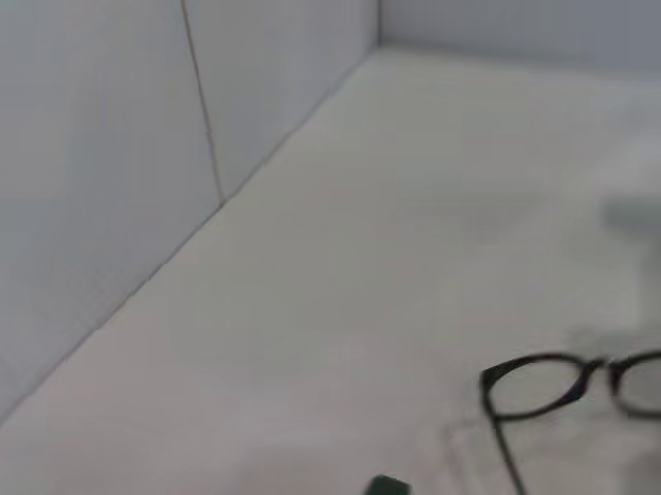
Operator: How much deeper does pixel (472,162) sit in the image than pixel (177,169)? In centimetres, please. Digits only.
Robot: 11.6
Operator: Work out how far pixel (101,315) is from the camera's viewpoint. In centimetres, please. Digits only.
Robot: 43.4
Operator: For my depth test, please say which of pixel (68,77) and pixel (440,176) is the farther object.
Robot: pixel (440,176)
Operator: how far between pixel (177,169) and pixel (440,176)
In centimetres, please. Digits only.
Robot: 23.7
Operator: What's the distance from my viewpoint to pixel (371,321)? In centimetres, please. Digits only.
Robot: 43.8
